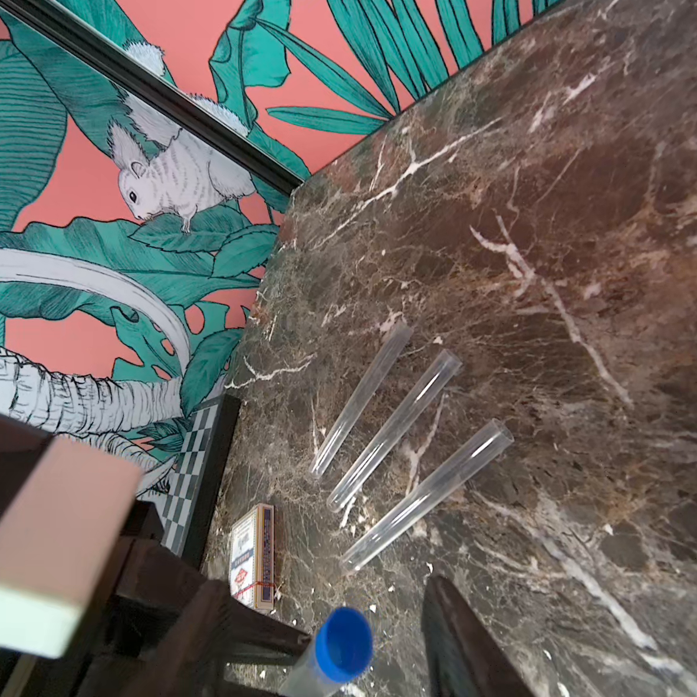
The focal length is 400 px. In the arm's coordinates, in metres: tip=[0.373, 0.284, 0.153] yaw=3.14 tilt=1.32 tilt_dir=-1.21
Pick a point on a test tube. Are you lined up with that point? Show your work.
Test tube: at (493, 438)
Where the gripper would land if lowered vertically: (601, 637)
Gap right in the picture ≈ -0.015 m
Gap up in the picture ≈ 0.085 m
Picture right, in the arm's axes = (cos(yaw), sin(yaw)) = (cos(3.14), sin(3.14)) = (-1.000, 0.002)
Picture up, in the arm's axes = (-sin(yaw), cos(yaw)) = (-0.002, -1.000)
Move = gap right × picture right + gap up × picture up = -0.015 × (-1.000, 0.002) + 0.085 × (-0.002, -1.000) = (0.015, -0.085) m
New position = tip + move = (0.373, 0.284) + (0.015, -0.085) = (0.388, 0.199) m
Length of the move = √(0.015² + (-0.085)²) = 0.086 m
Lined up (within 0.02 m)? 0.086 ≥ 0.02, so no
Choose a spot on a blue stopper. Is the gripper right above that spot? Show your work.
Blue stopper: at (344, 640)
Where the gripper would land if lowered vertically: (601, 637)
Gap right in the picture ≈ -0.003 m
Gap up in the picture ≈ -0.009 m
Picture right, in the arm's axes = (cos(yaw), sin(yaw)) = (cos(3.14), sin(3.14)) = (-1.000, 0.002)
Picture up, in the arm's axes = (-sin(yaw), cos(yaw)) = (-0.002, -1.000)
Move = gap right × picture right + gap up × picture up = -0.003 × (-1.000, 0.002) + (-0.009) × (-0.002, -1.000) = (0.003, 0.009) m
New position = tip + move = (0.373, 0.284) + (0.003, 0.009) = (0.376, 0.293) m
Length of the move = √(0.003² + 0.009²) = 0.009 m
Lined up (within 0.02 m)? 0.009 < 0.02, so yes
